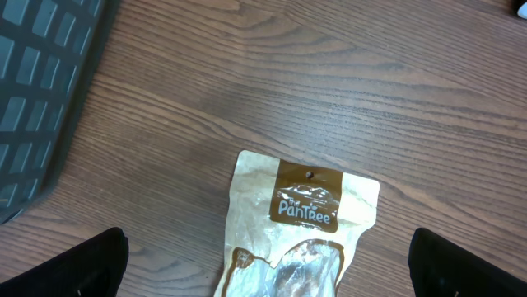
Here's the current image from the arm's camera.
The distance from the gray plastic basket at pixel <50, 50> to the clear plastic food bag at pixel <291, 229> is 25.3cm.
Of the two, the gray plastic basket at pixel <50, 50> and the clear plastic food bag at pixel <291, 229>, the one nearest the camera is the gray plastic basket.
